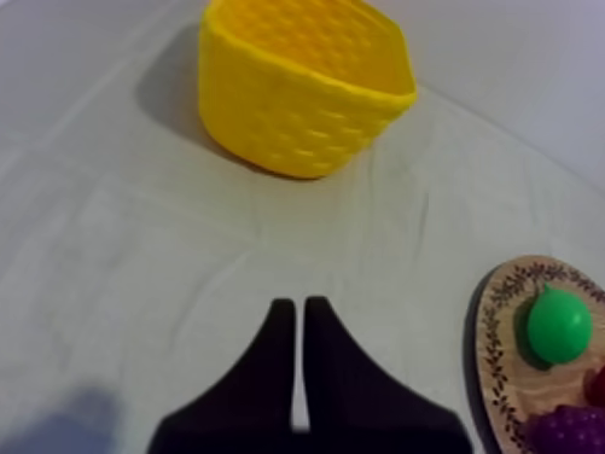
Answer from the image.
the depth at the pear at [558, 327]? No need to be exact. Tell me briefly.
Measured from the camera, the pear at [558, 327] is 37 centimeters away.
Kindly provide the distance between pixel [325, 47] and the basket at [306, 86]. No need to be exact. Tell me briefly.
The Euclidean distance from pixel [325, 47] to the basket at [306, 86] measures 22 centimeters.
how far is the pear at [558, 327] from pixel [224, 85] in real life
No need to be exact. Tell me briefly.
distance from pixel [224, 85] to the pear at [558, 327] is roughly 36 centimeters
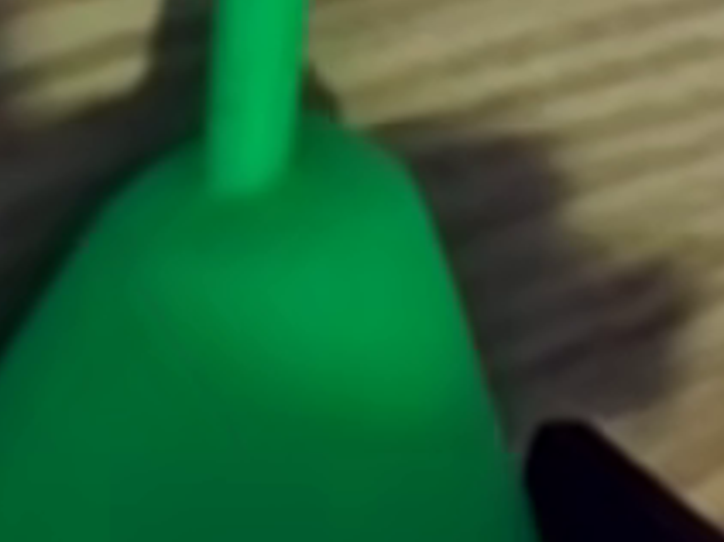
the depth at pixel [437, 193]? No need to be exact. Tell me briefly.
Measured from the camera, pixel [437, 193] is 14 centimeters away.
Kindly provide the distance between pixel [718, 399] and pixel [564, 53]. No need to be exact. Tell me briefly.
The Euclidean distance from pixel [718, 399] to pixel [564, 53] measures 5 centimeters.
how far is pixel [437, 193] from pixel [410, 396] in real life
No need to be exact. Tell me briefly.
distance from pixel [410, 396] to pixel [437, 193] is roughly 4 centimeters
